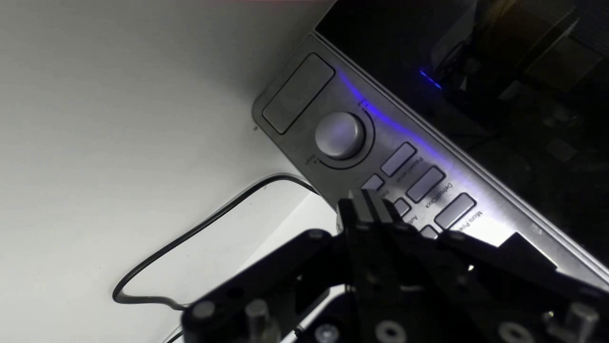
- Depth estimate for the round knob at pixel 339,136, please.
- 210mm
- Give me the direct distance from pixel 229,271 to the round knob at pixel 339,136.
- 435mm
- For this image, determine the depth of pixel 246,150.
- 320mm
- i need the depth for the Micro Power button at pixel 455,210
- 185mm
